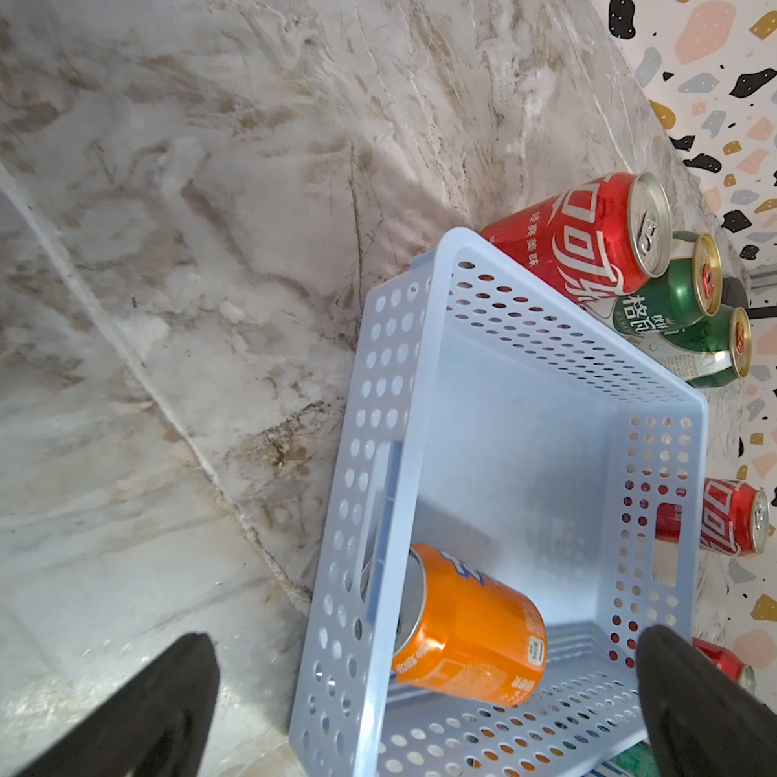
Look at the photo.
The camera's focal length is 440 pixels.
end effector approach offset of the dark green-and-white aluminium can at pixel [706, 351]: 0.257m
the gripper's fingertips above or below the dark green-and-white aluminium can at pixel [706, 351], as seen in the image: below
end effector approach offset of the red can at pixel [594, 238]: 0.186m
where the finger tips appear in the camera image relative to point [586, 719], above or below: above
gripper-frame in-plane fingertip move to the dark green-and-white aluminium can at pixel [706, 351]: right 0.220m and down 0.030m
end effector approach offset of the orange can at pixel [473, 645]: 0.080m
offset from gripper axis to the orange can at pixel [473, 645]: right 0.024m and down 0.109m
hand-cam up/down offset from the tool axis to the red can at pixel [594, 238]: up 0.057m
